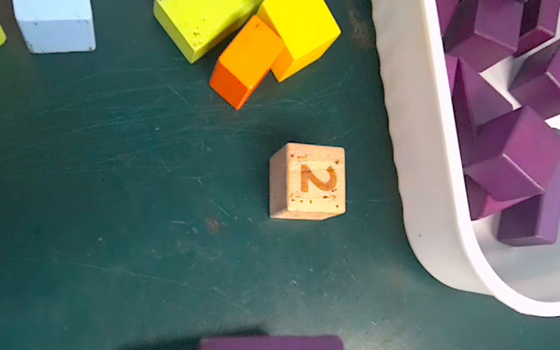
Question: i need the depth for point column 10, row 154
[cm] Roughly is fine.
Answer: 21 cm

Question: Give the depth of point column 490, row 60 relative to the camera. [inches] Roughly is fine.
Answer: 11 in

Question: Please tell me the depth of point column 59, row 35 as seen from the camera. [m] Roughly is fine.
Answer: 0.21 m

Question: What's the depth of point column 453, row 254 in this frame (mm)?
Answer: 220 mm

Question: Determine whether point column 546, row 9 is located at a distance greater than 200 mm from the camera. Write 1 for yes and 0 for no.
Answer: 1

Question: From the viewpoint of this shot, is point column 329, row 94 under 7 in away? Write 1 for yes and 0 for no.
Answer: 0

